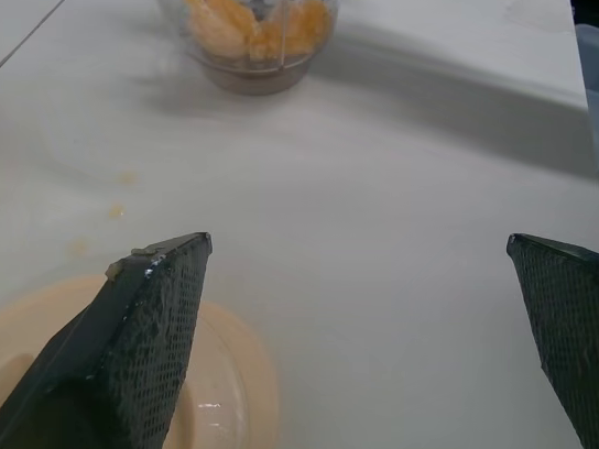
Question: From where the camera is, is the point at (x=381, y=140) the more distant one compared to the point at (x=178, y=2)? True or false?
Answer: True

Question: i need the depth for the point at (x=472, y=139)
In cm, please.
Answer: Approximately 26.0cm

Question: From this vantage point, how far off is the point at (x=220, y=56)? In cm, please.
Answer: Approximately 23.0cm

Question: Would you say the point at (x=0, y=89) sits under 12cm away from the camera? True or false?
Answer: False

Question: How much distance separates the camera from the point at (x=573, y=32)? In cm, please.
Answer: Approximately 33.7cm

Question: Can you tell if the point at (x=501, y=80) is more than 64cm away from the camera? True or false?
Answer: False

